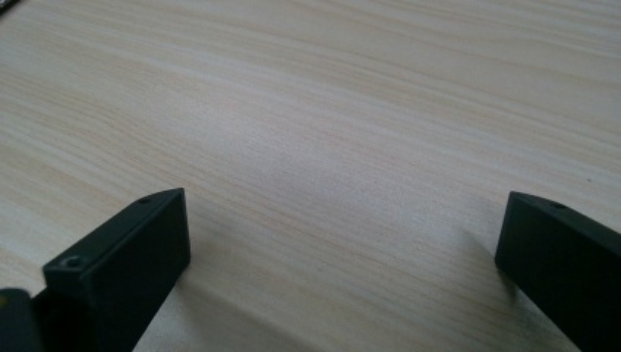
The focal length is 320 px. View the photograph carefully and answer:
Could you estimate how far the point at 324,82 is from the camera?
12.8 cm

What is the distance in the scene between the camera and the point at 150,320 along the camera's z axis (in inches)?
2.58

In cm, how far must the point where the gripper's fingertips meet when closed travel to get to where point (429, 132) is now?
4.2

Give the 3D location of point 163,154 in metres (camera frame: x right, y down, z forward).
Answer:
(-0.052, -0.007, 0.112)

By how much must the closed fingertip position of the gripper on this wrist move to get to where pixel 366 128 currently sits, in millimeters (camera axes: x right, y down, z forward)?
(12, -24, 6)

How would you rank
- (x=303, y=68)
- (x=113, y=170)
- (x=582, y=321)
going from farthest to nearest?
(x=303, y=68) → (x=113, y=170) → (x=582, y=321)

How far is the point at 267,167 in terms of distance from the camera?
0.110m

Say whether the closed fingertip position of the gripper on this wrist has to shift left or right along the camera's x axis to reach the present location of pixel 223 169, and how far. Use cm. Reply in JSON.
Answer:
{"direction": "left", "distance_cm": 3.9}

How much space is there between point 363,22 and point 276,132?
71mm

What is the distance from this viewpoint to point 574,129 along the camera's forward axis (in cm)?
11.8

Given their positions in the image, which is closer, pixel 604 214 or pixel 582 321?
pixel 582 321

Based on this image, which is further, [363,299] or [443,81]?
[443,81]

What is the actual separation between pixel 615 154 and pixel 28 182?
0.205m

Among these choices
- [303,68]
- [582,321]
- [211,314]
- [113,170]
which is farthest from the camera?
[303,68]

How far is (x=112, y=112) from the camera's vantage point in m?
0.121

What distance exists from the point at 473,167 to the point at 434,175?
0.015 metres

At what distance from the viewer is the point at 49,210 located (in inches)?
4.04

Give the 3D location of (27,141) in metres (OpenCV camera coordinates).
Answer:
(-0.102, -0.012, 0.114)

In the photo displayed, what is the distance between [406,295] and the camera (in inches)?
3.60

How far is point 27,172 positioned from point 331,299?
0.366 feet

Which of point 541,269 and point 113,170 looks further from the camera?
point 113,170

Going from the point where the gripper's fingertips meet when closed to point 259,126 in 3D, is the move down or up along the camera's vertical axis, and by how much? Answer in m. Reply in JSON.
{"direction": "up", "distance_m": 0.025}

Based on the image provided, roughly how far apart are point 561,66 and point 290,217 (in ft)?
0.426

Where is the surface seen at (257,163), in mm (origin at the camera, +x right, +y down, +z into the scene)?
(-18, -4, 111)

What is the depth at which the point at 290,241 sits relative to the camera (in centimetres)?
9.9

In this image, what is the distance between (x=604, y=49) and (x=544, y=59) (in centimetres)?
2.8

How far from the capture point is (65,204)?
0.103 m
